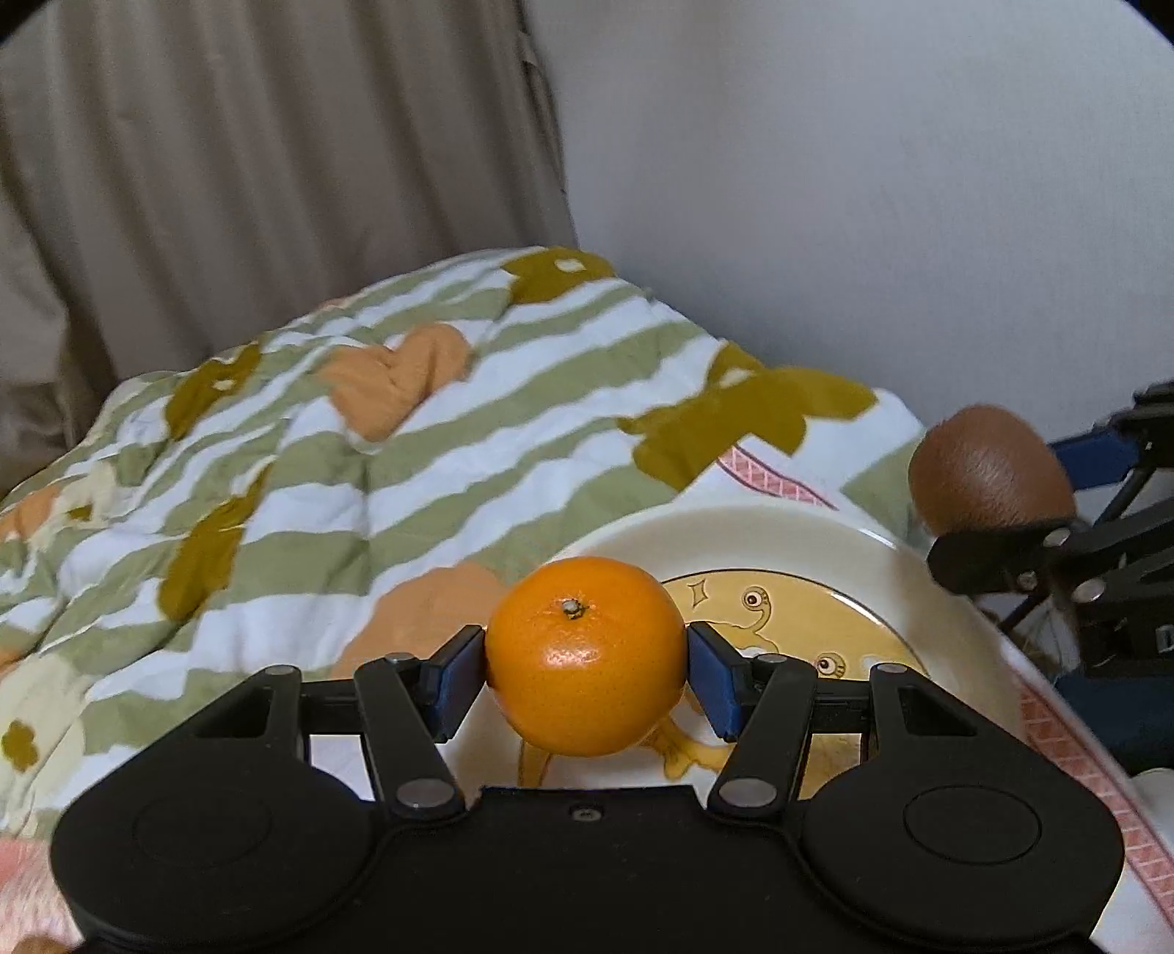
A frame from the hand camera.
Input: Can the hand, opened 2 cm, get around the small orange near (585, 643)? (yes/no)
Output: No.
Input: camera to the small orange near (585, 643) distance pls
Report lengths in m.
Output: That's 0.126 m.
